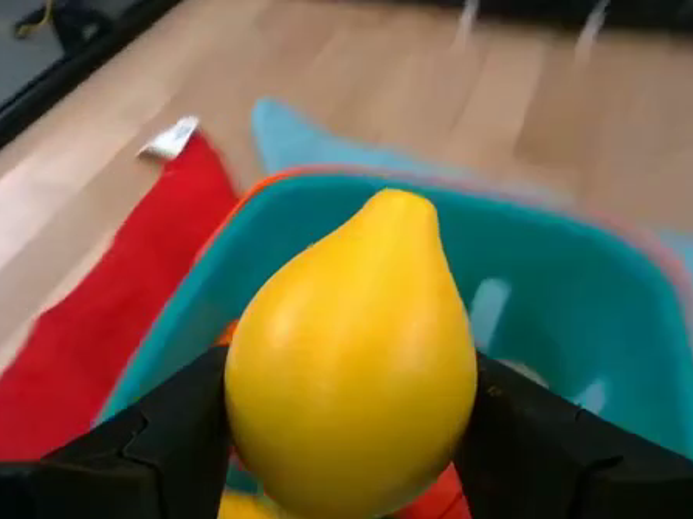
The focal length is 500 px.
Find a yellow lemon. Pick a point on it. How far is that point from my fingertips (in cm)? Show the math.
Where the fingertips would meet: pixel (339, 373), depth ≈ 11.0 cm
Yellow lemon: pixel (351, 357), depth ≈ 7.1 cm
Ahead = object depth - fingertip depth = 7.1 - 11.0 = -3.9 cm
Right of the fingertips ≈ -0.2 cm
Down from the fingertips ≈ -0.9 cm
Total distance = √(ahead² + right² + down²) = √((-3.9)² + (-0.2)² + (-0.9)²) = 4.0 cm
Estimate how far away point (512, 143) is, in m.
0.369
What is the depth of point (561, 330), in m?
0.213
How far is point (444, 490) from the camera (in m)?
0.169
